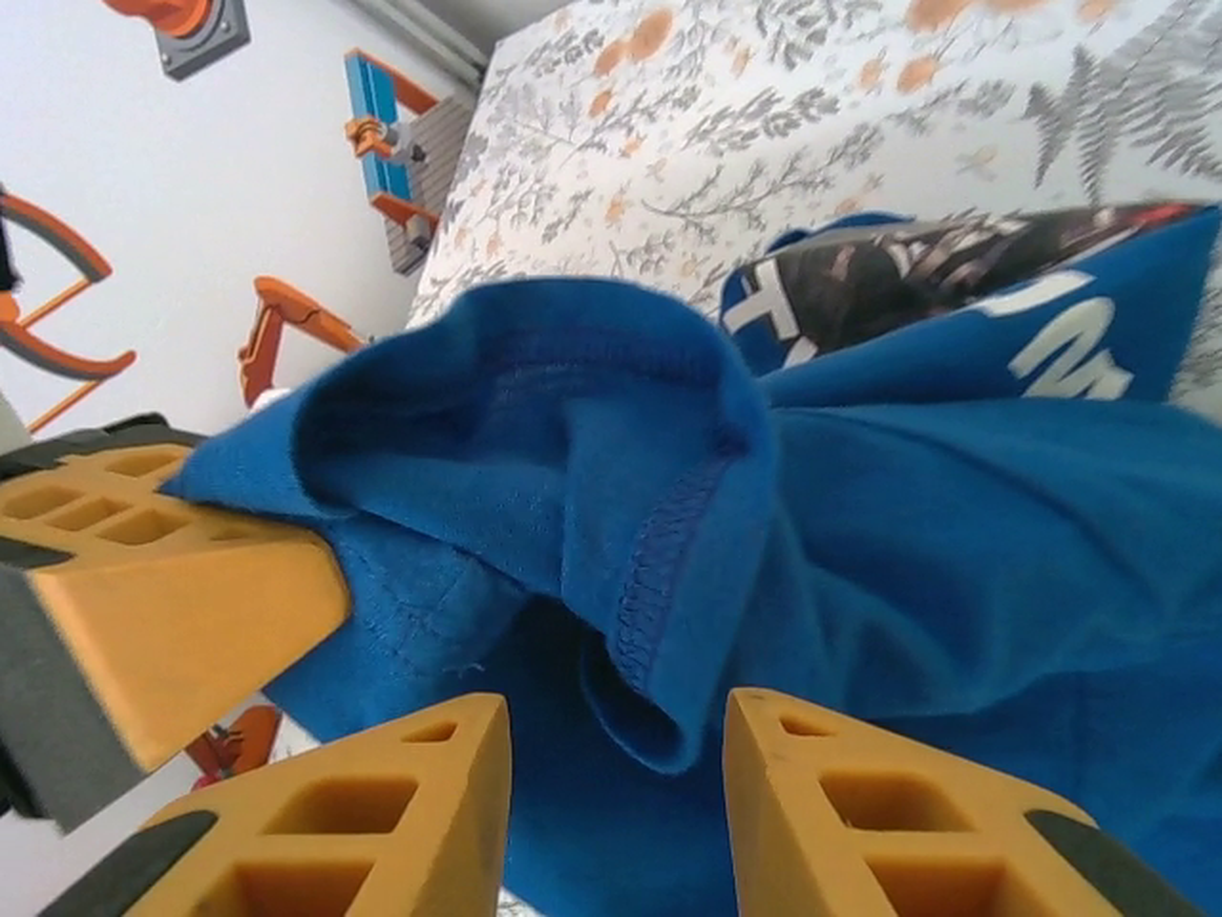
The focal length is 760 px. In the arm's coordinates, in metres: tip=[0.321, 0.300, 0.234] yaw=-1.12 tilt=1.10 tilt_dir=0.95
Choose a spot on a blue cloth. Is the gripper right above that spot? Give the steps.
Blue cloth: pixel (583, 520)
Where the gripper would land: (1095, 771)
Gap right in the image ~ -0.015 m
Gap up in the image ~ 0.034 m
Image right, in the arm's axes = (cos(yaw), sin(yaw)) = (cos(-1.12), sin(-1.12)) = (0.436, -0.900)
Image up, in the arm's axes = (-sin(yaw), cos(yaw)) = (0.900, 0.436)
Move = gap right * image right + gap up * image up = -0.015 * (0.436, -0.900) + 0.034 * (0.900, 0.436) = (0.024, 0.028) m
Target = tip + move = (0.321, 0.300) + (0.024, 0.028) = (0.345, 0.328) m
Length of the move = sqrt(0.024**2 + 0.028**2) = 0.037 m
Lined up (within 0.02 m)? 0.037 >= 0.02, so no
